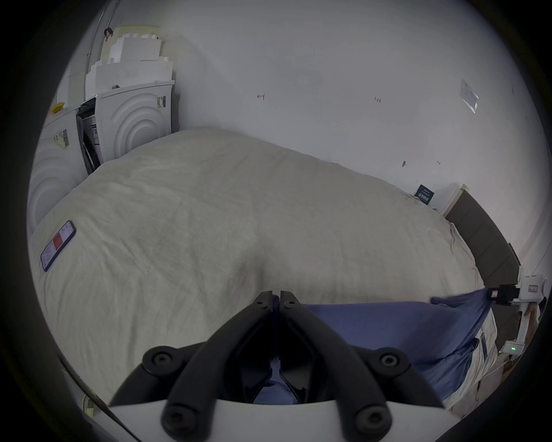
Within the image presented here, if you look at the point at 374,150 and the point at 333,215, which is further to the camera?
the point at 374,150

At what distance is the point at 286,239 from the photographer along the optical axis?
0.354 meters

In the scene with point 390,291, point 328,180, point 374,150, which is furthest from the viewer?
point 374,150

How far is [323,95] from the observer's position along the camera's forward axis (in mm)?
697

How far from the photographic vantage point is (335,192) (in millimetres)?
581

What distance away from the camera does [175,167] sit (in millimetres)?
464

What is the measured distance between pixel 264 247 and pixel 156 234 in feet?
0.766

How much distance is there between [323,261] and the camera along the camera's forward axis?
333 mm

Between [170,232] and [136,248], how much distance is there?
82mm

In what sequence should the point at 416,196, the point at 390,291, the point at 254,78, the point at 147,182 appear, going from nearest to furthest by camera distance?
the point at 390,291 → the point at 147,182 → the point at 254,78 → the point at 416,196

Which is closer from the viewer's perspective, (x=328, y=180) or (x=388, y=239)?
(x=388, y=239)

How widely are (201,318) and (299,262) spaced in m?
0.208

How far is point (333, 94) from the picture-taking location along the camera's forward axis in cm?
68.2

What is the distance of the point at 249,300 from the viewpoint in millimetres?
243

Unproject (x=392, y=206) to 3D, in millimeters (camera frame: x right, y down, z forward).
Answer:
(546, -71, 638)

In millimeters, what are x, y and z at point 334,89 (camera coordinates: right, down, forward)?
(316, -718, 662)

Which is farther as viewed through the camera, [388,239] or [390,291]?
[388,239]

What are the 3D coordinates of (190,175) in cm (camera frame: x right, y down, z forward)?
(-26.5, -14.1, 44.7)

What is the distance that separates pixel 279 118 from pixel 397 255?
0.902 m

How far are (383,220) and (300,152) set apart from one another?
22.82 inches

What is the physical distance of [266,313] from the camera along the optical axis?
0.268 ft

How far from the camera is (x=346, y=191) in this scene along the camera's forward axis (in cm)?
61.3

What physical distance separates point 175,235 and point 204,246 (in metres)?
0.071
